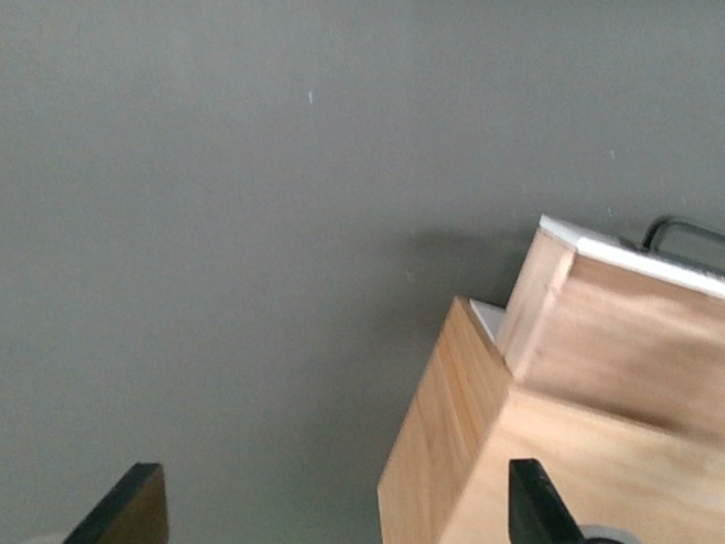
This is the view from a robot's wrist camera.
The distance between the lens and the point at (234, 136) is 572 millimetres.
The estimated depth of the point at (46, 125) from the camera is 563 millimetres.
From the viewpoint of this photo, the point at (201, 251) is 605 millimetres away.
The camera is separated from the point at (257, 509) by 703 millimetres.
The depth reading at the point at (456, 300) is 627 millimetres.
